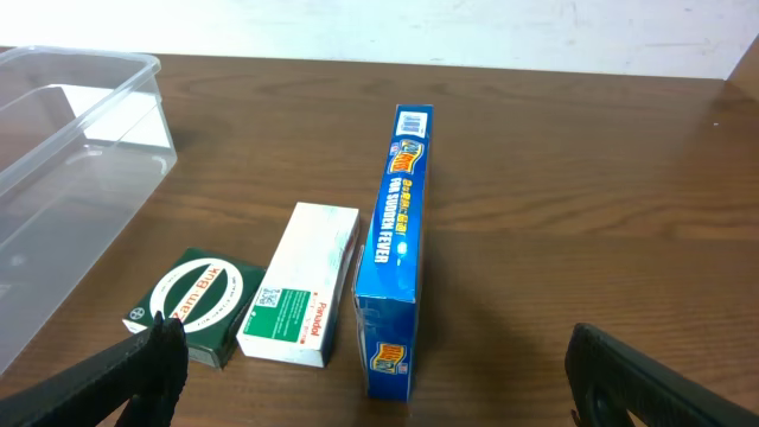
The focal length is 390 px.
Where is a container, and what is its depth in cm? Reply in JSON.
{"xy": [88, 154], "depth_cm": 25.9}
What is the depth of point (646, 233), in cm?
33.4
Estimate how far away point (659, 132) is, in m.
0.460
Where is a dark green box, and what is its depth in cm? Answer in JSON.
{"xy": [204, 292], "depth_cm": 24.4}
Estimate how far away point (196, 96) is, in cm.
47.9
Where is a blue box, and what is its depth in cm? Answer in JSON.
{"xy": [388, 276], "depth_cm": 16.3}
